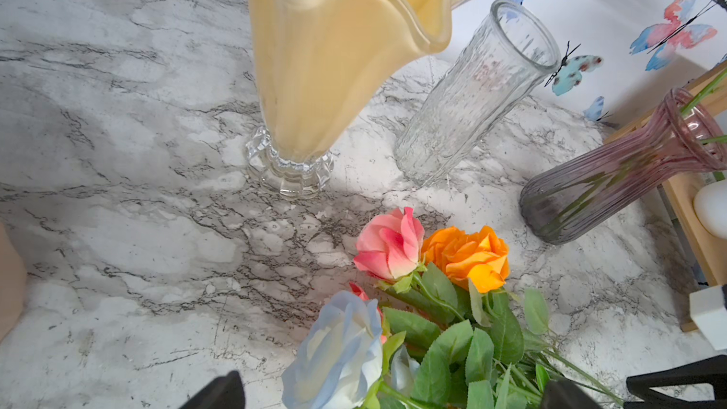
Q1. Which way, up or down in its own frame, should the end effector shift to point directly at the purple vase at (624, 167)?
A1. In the gripper frame, pointing straight at the purple vase at (624, 167) requires the gripper to move down.

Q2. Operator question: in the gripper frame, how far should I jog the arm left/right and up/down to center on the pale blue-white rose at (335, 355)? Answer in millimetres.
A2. The gripper should go 32 mm to the left and 67 mm down.

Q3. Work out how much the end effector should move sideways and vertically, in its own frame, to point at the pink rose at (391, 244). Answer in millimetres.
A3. Aligning the claw with the pink rose at (391, 244) in the gripper's own frame takes 1 mm to the right and 51 mm down.

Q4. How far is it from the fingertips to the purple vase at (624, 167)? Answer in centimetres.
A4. About 39.0 cm.

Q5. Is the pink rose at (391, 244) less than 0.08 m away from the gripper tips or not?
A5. no

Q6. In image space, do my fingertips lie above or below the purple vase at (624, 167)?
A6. In the frame, the fingertips are below the purple vase at (624, 167).

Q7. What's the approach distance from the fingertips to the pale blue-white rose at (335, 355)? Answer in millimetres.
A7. 69 mm in the pointing direction.

